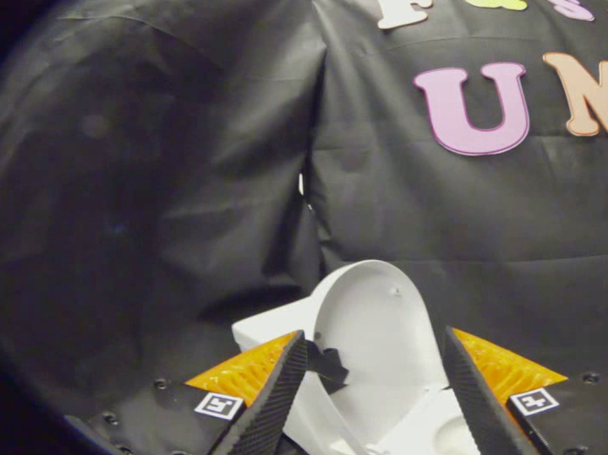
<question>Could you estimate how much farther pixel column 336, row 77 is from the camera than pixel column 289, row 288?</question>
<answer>about 6 in</answer>
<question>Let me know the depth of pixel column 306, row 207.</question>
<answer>about 29 in</answer>
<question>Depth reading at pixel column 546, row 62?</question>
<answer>about 16 in</answer>
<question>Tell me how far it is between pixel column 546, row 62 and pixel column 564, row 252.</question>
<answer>about 25 in</answer>
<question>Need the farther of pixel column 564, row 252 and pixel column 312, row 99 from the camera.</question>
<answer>pixel column 312, row 99</answer>
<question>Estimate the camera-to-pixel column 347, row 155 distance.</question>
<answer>about 30 in</answer>
